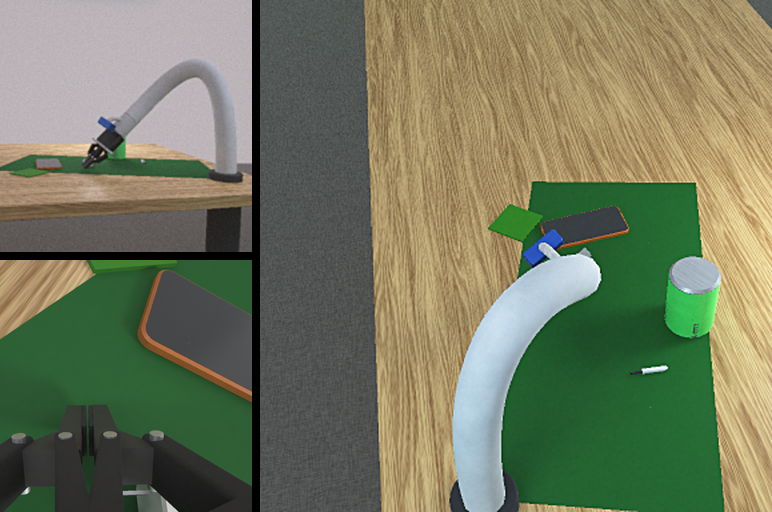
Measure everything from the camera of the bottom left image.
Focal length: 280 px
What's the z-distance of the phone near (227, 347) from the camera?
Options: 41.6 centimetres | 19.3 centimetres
19.3 centimetres
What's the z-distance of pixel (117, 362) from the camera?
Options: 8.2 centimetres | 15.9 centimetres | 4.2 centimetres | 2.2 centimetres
15.9 centimetres
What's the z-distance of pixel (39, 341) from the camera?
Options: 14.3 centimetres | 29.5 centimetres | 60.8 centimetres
14.3 centimetres
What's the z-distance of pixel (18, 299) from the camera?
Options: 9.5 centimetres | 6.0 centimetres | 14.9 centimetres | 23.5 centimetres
14.9 centimetres
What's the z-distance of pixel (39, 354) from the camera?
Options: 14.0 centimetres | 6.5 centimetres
14.0 centimetres
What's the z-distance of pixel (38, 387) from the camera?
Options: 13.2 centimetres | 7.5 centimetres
13.2 centimetres
